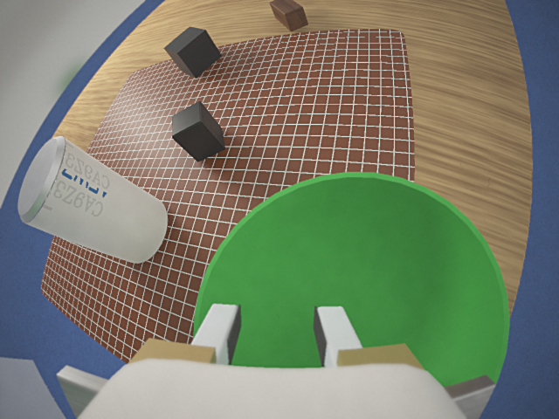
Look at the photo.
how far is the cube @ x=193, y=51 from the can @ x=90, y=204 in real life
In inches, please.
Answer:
9.0 inches
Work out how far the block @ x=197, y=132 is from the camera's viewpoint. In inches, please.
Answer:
8.4 inches
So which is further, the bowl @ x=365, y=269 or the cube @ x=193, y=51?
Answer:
The cube
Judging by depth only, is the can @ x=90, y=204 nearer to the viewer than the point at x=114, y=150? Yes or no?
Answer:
Yes
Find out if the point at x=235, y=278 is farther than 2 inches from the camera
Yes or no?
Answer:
Yes
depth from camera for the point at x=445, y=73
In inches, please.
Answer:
8.0 inches
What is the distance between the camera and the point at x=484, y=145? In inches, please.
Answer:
6.7 inches
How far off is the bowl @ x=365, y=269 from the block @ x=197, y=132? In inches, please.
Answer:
6.6 inches
